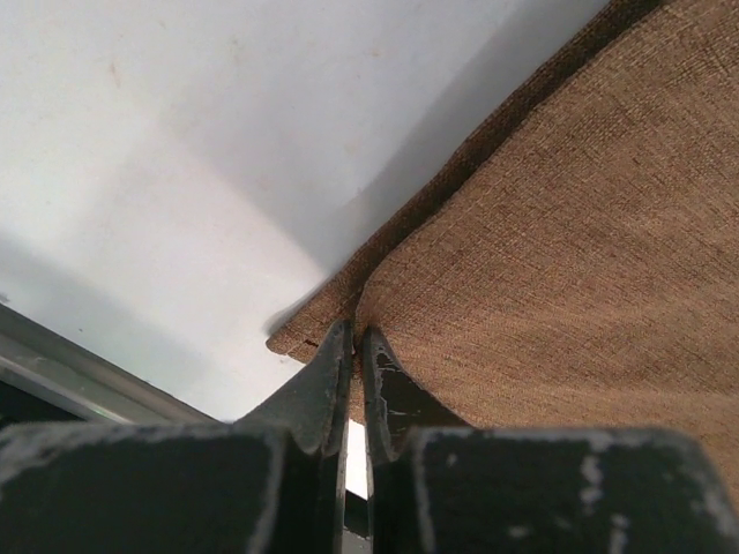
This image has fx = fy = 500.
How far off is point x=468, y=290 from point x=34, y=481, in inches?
5.2 inches or so.
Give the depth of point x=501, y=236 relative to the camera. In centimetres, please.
14.2 centimetres, roughly.
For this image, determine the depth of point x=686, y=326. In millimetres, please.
Maybe 174 millimetres.
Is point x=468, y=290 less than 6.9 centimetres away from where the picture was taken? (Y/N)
N
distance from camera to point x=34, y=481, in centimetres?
Looks like 3.1 centimetres.
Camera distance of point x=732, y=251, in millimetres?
Depth: 152 millimetres.
